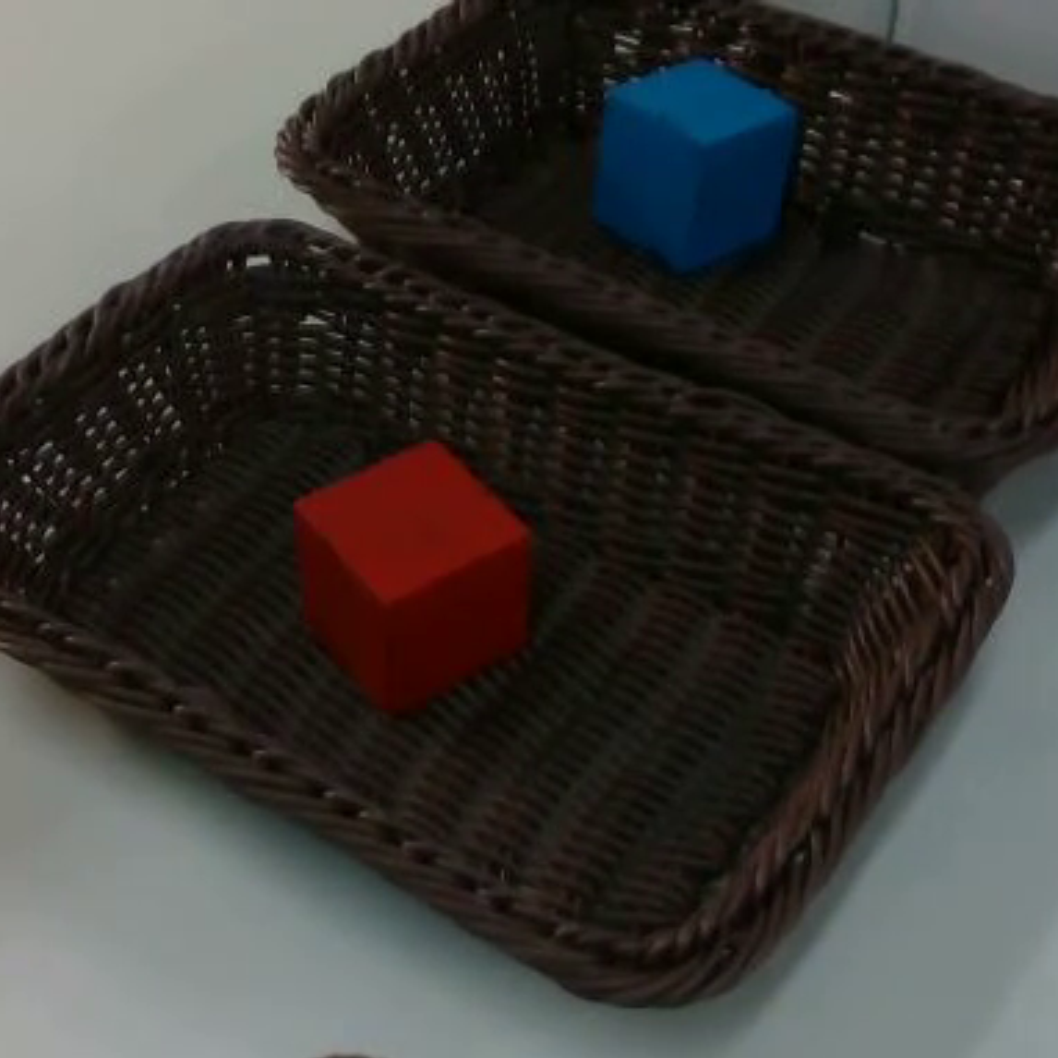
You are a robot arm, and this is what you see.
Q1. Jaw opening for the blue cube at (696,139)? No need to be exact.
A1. About 0.07 meters.

